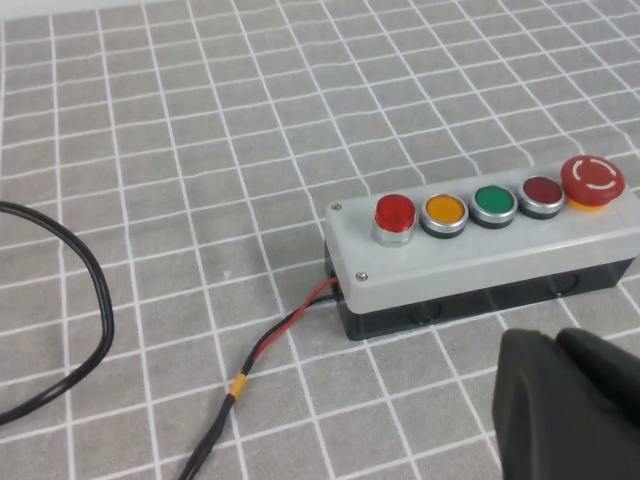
Query: Please provide the camera-relative position of the button switch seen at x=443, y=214 as an (x, y, z) triple in millimetres, using the convention x right, y down, z forward.
Result: (79, -20, 371)
Query: Estimate where the red button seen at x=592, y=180 is relative to the camera in 3D, returning x, y, z in millimetres with axes x right, y down, z forward.
Result: (175, -42, 383)
